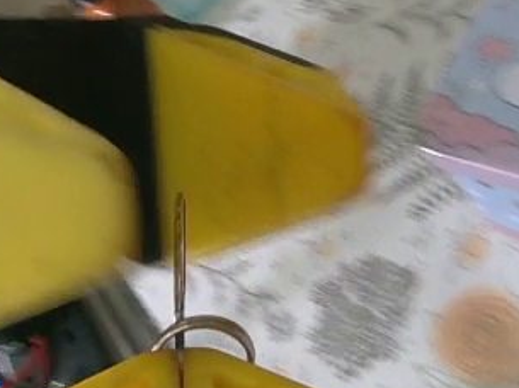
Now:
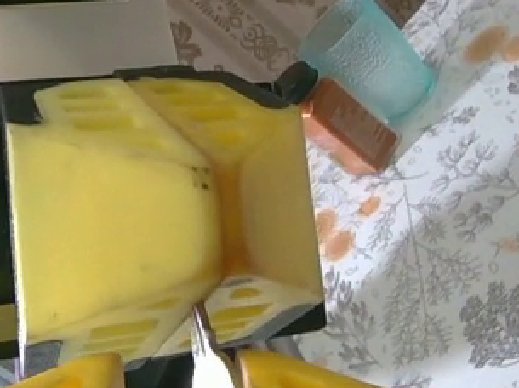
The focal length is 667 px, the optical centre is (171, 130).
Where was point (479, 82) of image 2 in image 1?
out of view
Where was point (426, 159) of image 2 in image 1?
hidden
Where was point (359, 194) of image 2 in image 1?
hidden
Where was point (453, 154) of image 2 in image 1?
hidden
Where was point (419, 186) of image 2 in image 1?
hidden
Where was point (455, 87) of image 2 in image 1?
out of view
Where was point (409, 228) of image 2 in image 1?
hidden
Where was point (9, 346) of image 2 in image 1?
moved
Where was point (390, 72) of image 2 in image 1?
out of view
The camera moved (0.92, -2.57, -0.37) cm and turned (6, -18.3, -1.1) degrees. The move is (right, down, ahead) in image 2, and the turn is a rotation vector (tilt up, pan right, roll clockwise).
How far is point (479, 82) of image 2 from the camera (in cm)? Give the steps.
In image 1: out of view, so can't triangulate
Depth by eye: about 51.2 cm
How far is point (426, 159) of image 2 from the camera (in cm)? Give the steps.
In image 1: hidden, so can't triangulate
Depth by eye: about 50.5 cm
